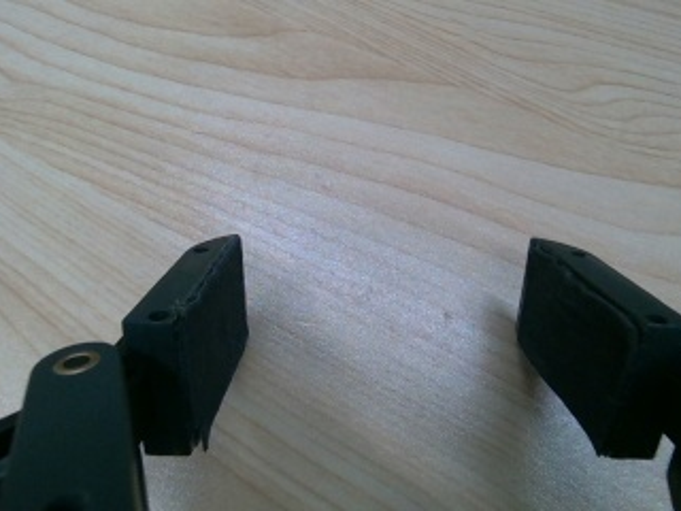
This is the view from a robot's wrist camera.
Which object lies further away from the lens, the point at [343, 158] or the point at [543, 35]? The point at [543, 35]
Between the point at [299, 201] and the point at [652, 429], which is at greater depth? The point at [299, 201]
Not the pixel distance, the real one: how far is the point at [256, 175] from the point at [652, 429]? 10.3 cm
Could you tell me how far apart the point at [343, 158] and the point at [299, 201] really are? 1.9 cm
